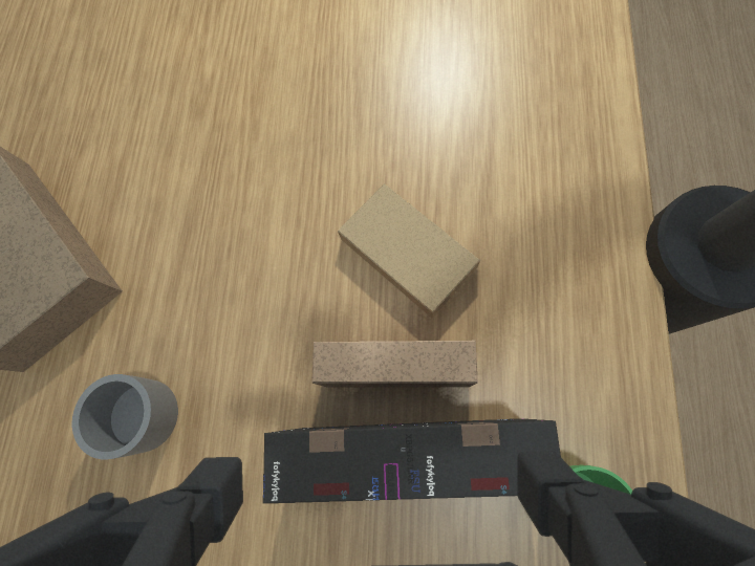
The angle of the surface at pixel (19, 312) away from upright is 90°.
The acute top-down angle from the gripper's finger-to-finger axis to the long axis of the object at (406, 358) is 1°.
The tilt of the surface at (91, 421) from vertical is 1°.
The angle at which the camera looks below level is 73°.
